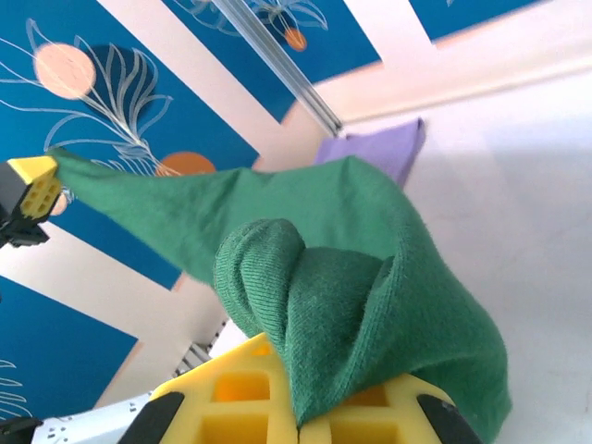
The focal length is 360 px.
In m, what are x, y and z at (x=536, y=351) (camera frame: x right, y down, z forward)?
(0.276, 0.147, 0.411)

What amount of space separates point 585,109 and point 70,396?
3.481 ft

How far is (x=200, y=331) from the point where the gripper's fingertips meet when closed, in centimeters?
87.4

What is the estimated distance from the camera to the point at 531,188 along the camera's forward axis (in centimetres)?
53.1

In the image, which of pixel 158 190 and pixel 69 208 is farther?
pixel 69 208

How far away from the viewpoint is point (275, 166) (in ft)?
3.280

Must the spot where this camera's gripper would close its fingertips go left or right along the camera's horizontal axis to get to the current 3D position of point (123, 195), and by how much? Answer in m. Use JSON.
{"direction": "left", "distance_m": 0.163}

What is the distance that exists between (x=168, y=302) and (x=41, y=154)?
15.81 inches

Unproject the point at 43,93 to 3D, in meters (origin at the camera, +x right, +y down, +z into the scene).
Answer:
(-0.471, -0.240, 0.674)

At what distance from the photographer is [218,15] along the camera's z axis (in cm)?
87.4

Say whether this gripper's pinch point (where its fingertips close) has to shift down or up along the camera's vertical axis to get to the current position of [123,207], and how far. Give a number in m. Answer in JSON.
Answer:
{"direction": "up", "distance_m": 0.047}

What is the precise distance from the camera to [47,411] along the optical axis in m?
0.712

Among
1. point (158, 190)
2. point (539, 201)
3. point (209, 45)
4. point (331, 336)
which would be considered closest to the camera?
point (331, 336)

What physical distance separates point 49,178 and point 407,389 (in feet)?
1.403

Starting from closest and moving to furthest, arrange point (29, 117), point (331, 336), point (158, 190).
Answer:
point (331, 336), point (158, 190), point (29, 117)

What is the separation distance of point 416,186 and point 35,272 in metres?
0.742

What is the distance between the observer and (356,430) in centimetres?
5.8

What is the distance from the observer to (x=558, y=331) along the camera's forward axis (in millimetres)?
407

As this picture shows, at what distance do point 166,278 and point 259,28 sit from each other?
25.94 inches

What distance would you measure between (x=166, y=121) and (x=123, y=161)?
0.133 metres

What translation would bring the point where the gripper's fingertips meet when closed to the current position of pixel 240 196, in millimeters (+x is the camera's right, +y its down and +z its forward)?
(-50, -57, 235)

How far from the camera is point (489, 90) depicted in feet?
2.344

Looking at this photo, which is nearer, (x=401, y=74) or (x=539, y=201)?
(x=539, y=201)

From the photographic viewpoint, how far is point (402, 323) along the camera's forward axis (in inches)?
2.75

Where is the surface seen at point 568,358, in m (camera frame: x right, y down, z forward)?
(0.295, 0.147, 0.387)

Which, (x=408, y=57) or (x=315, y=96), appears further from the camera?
(x=315, y=96)

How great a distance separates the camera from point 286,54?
0.959 meters
